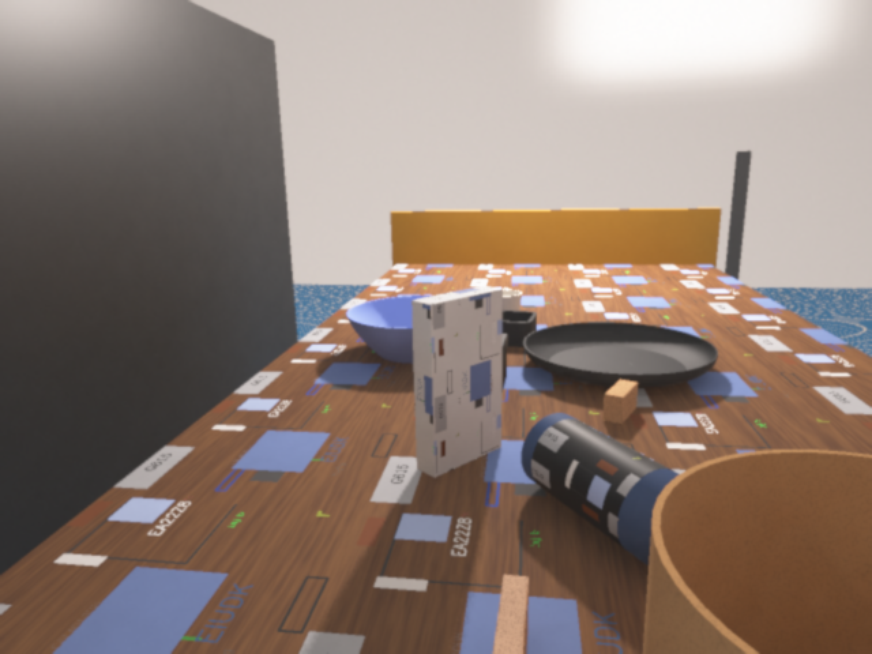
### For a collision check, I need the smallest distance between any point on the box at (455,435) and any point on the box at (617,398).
12.9 cm.

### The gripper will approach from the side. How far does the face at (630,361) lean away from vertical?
90 deg.

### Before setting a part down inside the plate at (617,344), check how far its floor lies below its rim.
2.9 cm.

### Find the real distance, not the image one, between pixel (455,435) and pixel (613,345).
44.4 cm.

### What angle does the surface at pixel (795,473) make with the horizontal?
90 deg.

